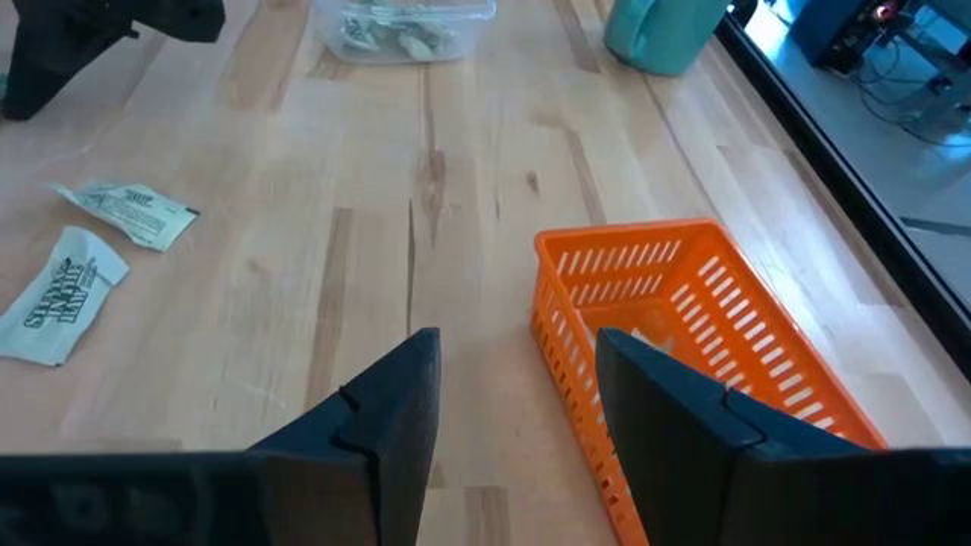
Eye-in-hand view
Give me the signed offset of the green-white packet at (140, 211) from the camera along each of the axes x right, y down, z forward, in inches. Answer: (-6.7, -1.2, 9.7)
